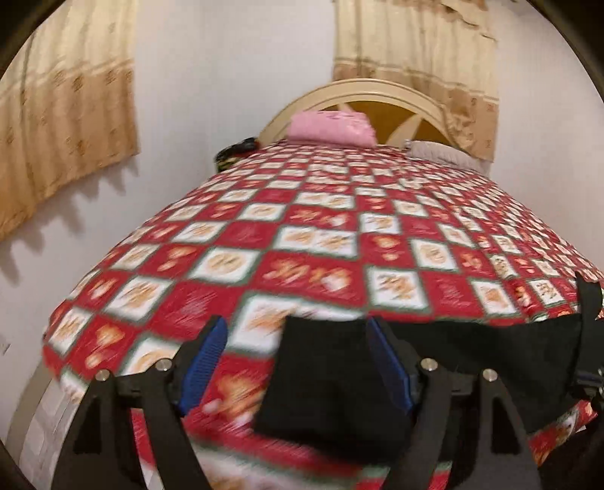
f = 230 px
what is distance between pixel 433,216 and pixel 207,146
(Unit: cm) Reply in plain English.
Around 193 centimeters, point to point.
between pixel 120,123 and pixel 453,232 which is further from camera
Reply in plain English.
Pixel 120,123 is the more distant one.
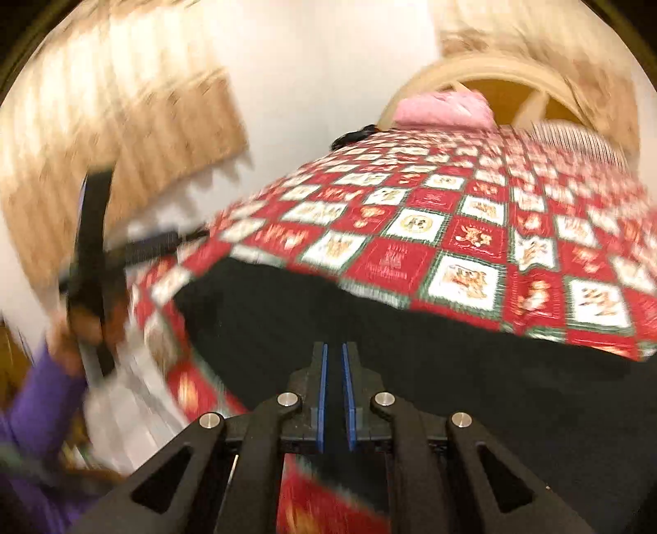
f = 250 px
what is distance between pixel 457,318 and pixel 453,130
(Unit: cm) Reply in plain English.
Around 129 centimeters, point to point.
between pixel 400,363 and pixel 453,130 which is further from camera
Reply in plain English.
Pixel 453,130 is the more distant one.
